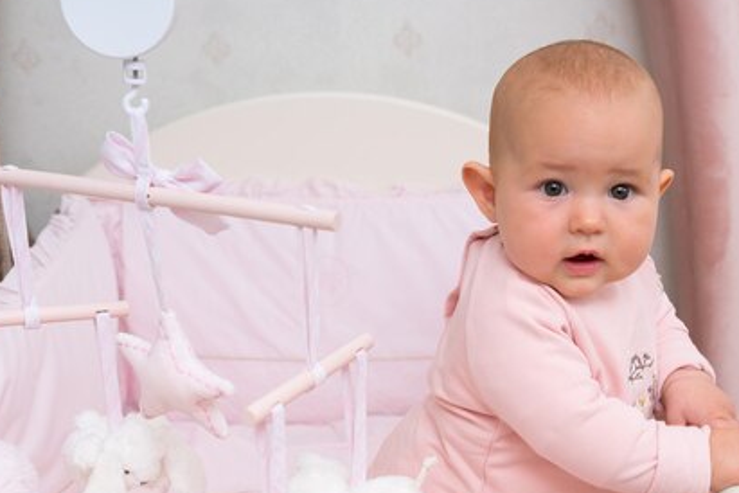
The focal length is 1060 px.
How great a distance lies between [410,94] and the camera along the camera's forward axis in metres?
1.61

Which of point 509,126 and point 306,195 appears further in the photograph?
point 306,195

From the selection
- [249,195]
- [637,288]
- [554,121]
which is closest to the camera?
[554,121]

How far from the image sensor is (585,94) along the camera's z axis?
0.80m

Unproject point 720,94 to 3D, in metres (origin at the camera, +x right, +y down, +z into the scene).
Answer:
(0.46, -0.20, 1.38)

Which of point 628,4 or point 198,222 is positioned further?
point 628,4

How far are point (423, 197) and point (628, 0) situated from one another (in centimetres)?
43

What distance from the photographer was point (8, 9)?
1.54m

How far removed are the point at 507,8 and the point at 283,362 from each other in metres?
0.62

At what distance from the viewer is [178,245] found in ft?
4.82

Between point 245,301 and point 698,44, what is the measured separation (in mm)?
689

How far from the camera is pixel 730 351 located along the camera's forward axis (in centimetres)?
147

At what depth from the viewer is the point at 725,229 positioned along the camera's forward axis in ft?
4.67

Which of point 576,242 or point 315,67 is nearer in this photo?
point 576,242

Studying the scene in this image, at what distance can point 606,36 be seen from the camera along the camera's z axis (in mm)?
1581

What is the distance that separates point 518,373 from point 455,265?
2.04ft

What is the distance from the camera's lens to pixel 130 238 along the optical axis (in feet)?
4.82

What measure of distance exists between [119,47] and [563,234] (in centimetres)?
36

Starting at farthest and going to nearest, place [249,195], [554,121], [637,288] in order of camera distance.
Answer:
[249,195] → [637,288] → [554,121]

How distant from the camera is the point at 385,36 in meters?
1.58

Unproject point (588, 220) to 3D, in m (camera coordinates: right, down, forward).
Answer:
(0.17, -0.02, 0.81)

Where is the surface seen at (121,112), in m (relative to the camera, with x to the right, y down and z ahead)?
(-0.37, -0.20, 1.58)

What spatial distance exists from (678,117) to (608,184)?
2.24 ft
